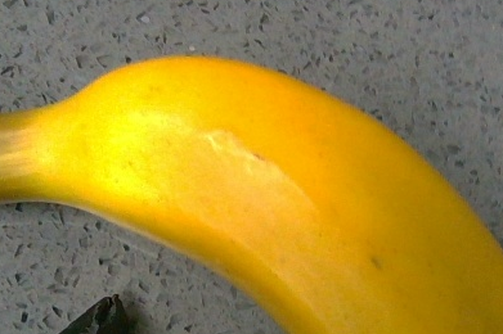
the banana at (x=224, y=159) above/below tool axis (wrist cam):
Up: 3.4 cm.
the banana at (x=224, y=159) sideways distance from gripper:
Left: 1.6 cm.
